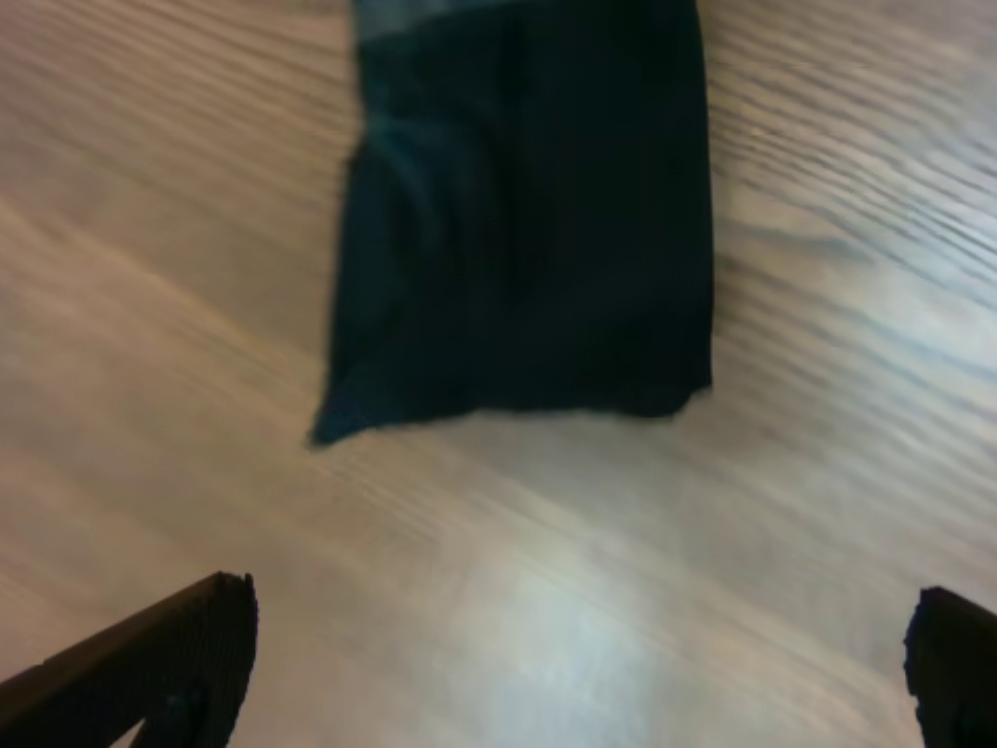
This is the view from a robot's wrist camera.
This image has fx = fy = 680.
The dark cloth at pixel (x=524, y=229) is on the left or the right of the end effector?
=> left
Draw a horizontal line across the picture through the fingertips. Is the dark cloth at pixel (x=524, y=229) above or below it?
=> above
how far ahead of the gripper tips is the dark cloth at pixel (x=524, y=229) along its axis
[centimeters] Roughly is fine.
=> 13
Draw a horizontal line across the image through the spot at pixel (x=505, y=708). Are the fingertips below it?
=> no
